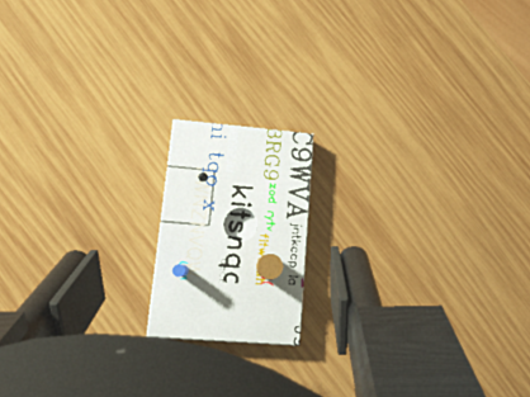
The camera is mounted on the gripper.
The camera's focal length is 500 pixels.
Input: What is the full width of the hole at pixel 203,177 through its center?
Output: approx. 0.004 metres
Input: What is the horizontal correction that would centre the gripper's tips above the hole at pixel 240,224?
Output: approx. 0.020 metres
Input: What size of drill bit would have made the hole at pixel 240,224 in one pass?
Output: approx. 0.014 metres
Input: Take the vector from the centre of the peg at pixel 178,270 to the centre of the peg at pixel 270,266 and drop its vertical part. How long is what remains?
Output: approx. 0.034 metres
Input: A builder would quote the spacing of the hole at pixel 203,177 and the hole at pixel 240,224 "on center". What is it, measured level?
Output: approx. 0.025 metres
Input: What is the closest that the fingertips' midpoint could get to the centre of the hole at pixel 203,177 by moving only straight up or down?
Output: approx. 0.038 metres
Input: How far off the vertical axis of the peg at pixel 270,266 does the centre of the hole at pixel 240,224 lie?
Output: approx. 0.020 metres
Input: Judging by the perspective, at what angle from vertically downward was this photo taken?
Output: approx. 9 degrees
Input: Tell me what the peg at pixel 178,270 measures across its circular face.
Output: approx. 0.005 metres
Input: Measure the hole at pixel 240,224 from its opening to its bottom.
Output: approx. 0.005 metres
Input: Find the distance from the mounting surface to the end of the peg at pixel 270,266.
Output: approx. 0.012 metres
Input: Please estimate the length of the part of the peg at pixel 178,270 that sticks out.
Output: approx. 0.015 metres
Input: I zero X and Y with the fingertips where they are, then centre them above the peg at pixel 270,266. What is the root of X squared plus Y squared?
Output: approx. 0.019 metres
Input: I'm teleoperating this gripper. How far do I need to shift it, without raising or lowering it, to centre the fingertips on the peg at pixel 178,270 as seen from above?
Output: approx. 0.015 metres
